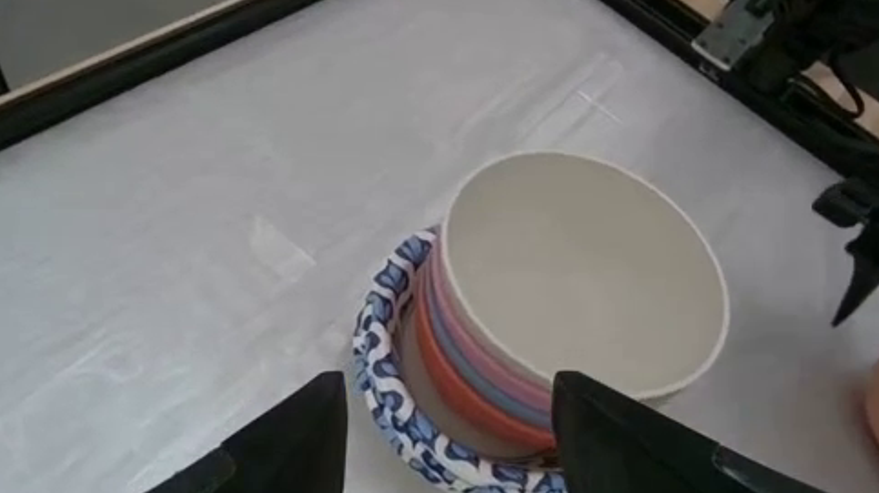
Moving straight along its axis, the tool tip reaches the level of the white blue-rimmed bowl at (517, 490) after 11 cm.
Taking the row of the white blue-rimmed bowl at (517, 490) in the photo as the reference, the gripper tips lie above it.
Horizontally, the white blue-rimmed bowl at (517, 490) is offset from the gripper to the right.
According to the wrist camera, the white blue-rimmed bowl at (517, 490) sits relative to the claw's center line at 11 cm down.
